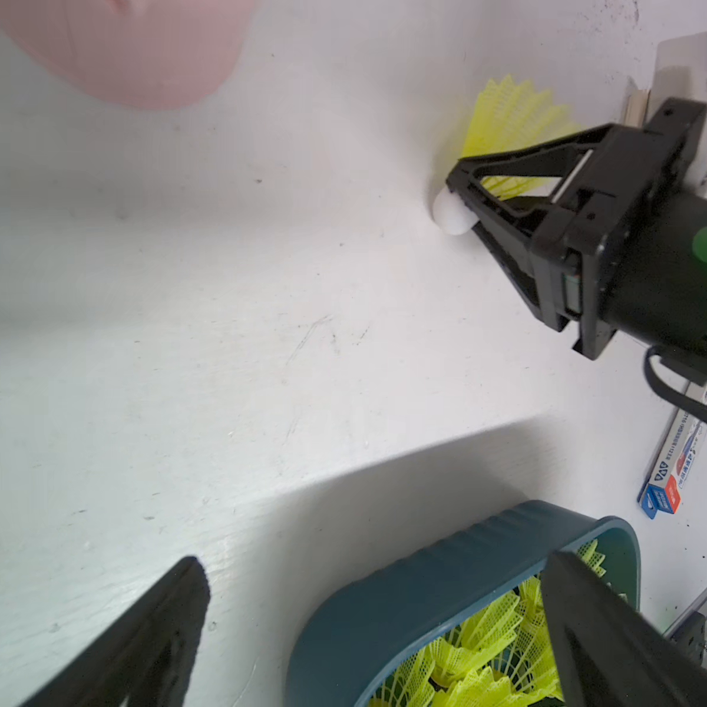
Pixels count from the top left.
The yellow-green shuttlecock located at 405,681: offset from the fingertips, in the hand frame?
Right 1.2 cm, down 14.5 cm, forward 4.6 cm.

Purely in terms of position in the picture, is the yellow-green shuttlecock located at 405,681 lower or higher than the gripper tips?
Lower.

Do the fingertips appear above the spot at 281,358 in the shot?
No.

